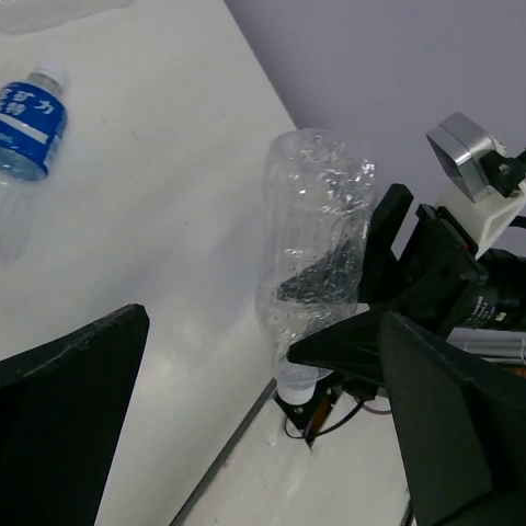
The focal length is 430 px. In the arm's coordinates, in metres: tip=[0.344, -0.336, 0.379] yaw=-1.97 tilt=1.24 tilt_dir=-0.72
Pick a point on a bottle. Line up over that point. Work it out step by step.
Bottle: pixel (318, 172)
Going straight down, the gripper lands at: (20, 345)
Offset right in the picture ≈ 0.057 m
Offset up in the picture ≈ 0.081 m
Picture right, in the arm's axes = (cos(yaw), sin(yaw)) = (cos(-1.97), sin(-1.97)) = (-0.389, -0.921)
Picture up, in the arm's axes = (-sin(yaw), cos(yaw)) = (0.921, -0.389)
Move = offset right · picture right + offset up · picture up = 0.057 · (-0.389, -0.921) + 0.081 · (0.921, -0.389) = (0.052, -0.084) m
Target = tip + move = (0.344, -0.336) + (0.052, -0.084) = (0.396, -0.420) m
Length of the move = √(0.052² + (-0.084)²) = 0.099 m
Already lined up (within 0.02 m)? 0.099 ≥ 0.02, so no
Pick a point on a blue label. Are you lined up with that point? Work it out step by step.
Blue label: pixel (26, 117)
Going straight down, the gripper lands at: (20, 345)
Offset right in the picture ≈ -0.035 m
Offset up in the picture ≈ 0.191 m
Picture right, in the arm's axes = (cos(yaw), sin(yaw)) = (cos(-1.97), sin(-1.97)) = (-0.389, -0.921)
Picture up, in the arm's axes = (-sin(yaw), cos(yaw)) = (0.921, -0.389)
Move = offset right · picture right + offset up · picture up = -0.035 · (-0.389, -0.921) + 0.191 · (0.921, -0.389) = (0.190, -0.042) m
Target = tip + move = (0.344, -0.336) + (0.190, -0.042) = (0.534, -0.378) m
Length of the move = √(0.190² + (-0.042)²) = 0.195 m
Lined up (within 0.02 m)? 0.195 ≥ 0.02, so no
